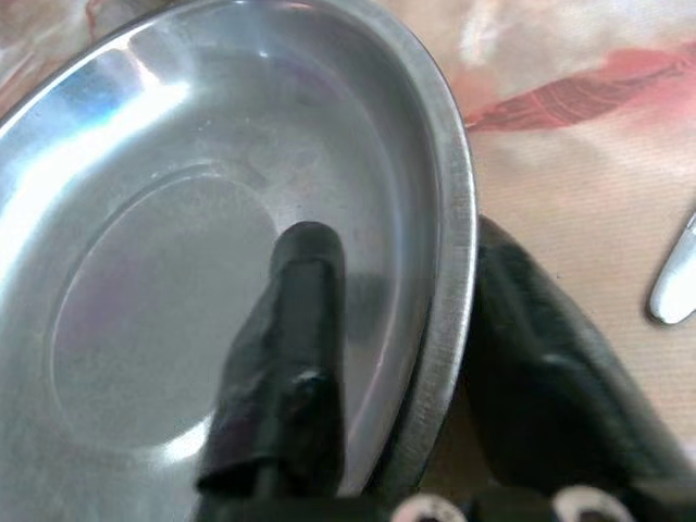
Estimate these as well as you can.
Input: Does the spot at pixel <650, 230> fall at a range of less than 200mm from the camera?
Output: Yes
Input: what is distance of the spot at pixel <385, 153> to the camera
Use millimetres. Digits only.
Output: 110
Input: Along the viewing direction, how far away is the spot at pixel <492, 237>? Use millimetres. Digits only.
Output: 76
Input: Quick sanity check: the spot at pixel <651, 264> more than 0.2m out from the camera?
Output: No
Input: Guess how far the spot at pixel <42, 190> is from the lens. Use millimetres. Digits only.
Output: 168
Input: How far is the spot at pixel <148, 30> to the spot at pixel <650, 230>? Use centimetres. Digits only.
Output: 16.7
